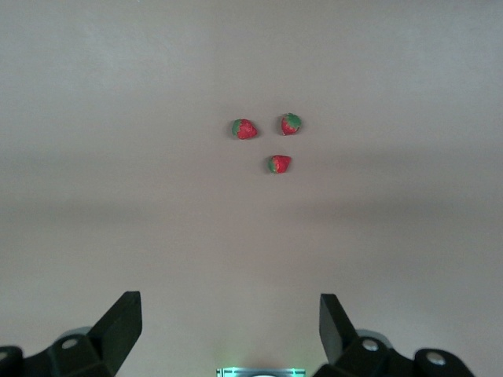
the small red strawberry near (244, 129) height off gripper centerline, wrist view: up: 11.8 cm
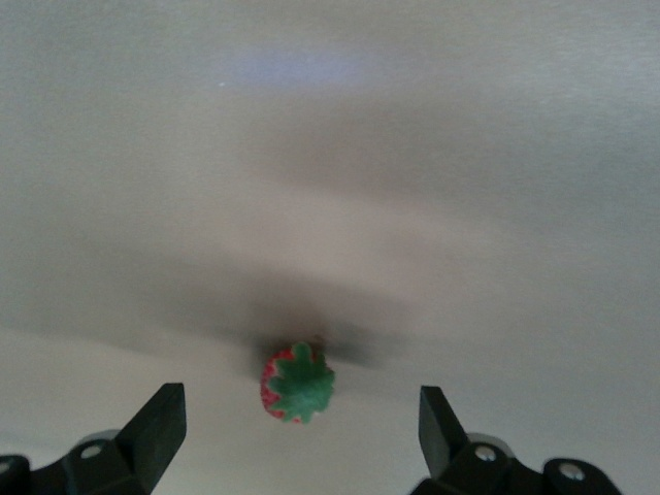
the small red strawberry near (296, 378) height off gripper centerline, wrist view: up: 0.8 cm
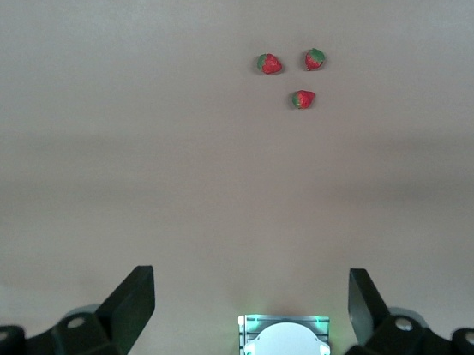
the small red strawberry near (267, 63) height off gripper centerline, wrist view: up: 16.4 cm
